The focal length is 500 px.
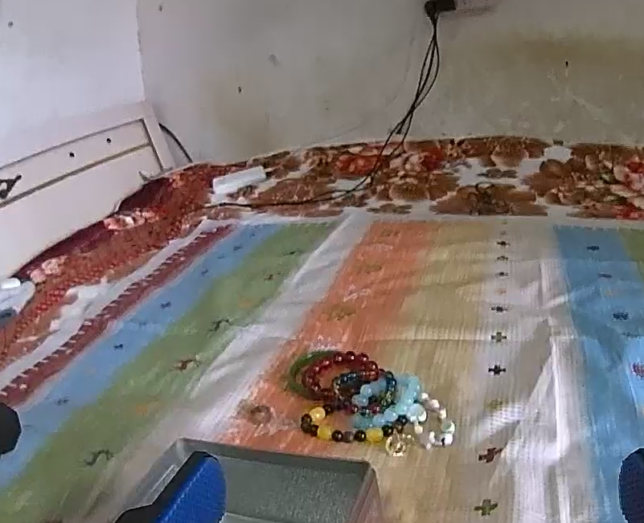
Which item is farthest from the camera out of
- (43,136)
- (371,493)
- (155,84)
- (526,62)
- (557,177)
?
(155,84)

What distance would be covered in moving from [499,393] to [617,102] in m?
0.936

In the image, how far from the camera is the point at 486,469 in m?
0.319

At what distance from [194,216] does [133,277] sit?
307mm

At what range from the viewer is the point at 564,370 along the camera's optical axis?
16.00 inches

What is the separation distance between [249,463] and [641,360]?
0.370 meters

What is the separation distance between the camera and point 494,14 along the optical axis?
1028 mm

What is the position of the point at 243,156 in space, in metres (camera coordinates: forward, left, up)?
(1.440, 0.240, 0.312)

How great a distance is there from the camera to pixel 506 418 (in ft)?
1.208

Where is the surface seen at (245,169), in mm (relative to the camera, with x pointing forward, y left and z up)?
(1328, 213, 252)

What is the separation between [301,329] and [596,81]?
929mm

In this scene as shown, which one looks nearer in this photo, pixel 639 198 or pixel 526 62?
pixel 639 198

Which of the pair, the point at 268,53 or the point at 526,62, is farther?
the point at 268,53

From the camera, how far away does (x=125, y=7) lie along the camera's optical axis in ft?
4.439

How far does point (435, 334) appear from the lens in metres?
0.515

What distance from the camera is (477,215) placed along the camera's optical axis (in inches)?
34.61

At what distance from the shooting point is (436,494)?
31.1cm

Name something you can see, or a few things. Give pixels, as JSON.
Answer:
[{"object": "striped cloth", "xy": [632, 439]}]
